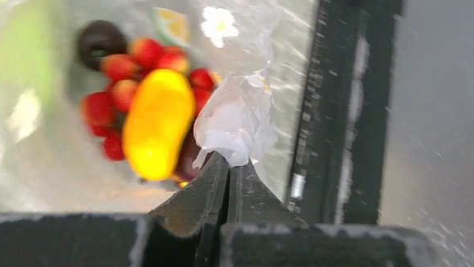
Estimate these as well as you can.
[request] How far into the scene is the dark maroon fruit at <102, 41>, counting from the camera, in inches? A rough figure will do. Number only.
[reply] 16
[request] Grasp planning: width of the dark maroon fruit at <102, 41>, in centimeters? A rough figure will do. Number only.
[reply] 6
